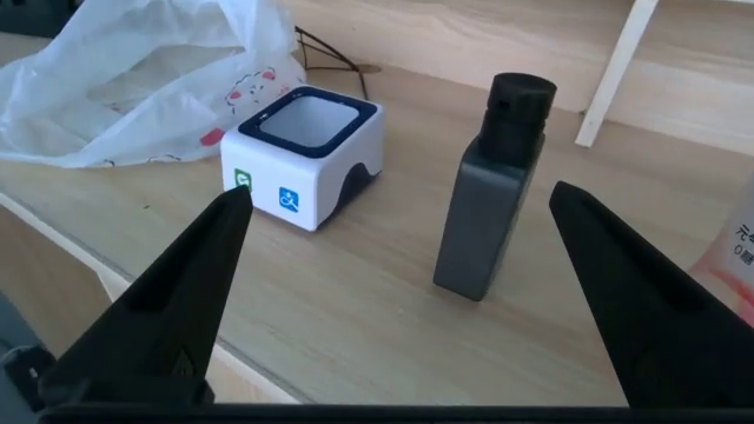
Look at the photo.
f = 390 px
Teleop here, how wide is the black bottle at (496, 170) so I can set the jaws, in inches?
Maybe 1.4 in.
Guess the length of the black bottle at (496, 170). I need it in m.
It comes to about 0.138 m.
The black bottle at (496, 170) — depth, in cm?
Its depth is about 20.1 cm.
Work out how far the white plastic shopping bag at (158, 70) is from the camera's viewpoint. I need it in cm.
I'd say 53.4 cm.
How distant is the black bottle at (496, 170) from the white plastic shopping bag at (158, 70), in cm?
About 52.3 cm.
